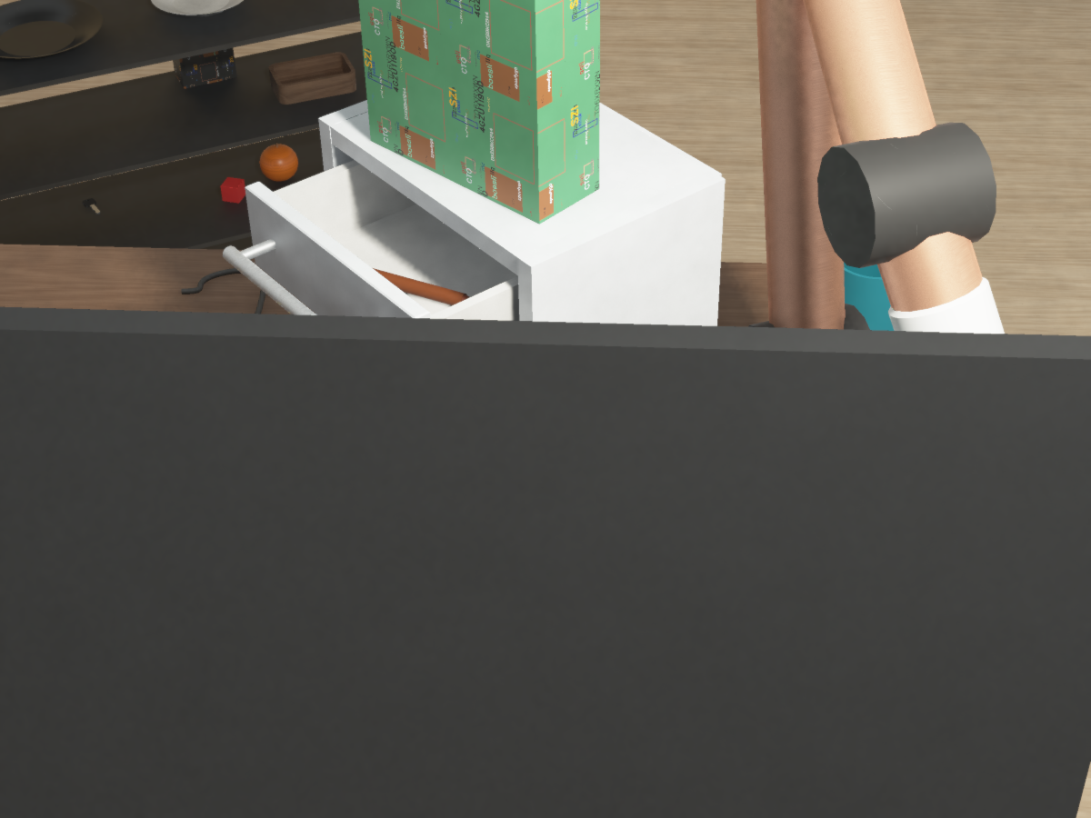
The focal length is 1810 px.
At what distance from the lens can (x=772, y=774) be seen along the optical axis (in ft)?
3.654

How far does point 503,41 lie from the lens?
1.147 metres

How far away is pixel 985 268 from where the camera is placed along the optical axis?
3297mm

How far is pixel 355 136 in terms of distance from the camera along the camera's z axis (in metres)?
1.306

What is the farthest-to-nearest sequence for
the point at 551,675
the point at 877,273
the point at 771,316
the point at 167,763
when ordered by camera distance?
the point at 877,273 > the point at 771,316 > the point at 167,763 > the point at 551,675

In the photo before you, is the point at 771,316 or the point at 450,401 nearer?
the point at 450,401

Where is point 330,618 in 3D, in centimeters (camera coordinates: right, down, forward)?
(-12.5, 12.2, 105.5)

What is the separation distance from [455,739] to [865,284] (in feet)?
2.297

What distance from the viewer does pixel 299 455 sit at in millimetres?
979

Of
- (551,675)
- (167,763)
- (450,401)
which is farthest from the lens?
(167,763)

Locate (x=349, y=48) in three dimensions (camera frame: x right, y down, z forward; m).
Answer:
(-0.349, -0.643, 3.232)

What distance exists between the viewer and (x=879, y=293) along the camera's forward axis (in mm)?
1638

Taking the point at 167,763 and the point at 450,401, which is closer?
the point at 450,401

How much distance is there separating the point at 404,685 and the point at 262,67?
2267mm

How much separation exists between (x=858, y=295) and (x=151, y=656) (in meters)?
0.805

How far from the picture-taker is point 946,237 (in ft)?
3.813

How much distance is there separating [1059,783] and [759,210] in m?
2.440

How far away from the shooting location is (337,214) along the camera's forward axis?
1.341 m

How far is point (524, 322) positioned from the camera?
0.937 meters

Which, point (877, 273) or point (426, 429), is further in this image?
point (877, 273)

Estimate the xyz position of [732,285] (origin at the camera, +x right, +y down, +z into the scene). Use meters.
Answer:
(0.183, -0.120, 1.771)

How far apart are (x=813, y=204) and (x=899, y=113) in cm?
24.3

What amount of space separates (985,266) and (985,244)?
0.073 m
